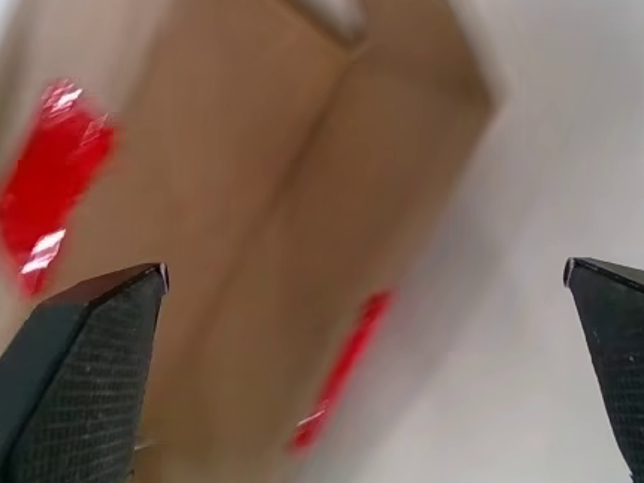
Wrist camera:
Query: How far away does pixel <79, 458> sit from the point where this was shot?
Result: 69 mm
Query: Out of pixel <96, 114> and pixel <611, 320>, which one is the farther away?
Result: pixel <96, 114>
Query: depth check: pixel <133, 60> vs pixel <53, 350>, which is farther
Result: pixel <133, 60>
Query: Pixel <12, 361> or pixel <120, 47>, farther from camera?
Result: pixel <120, 47>
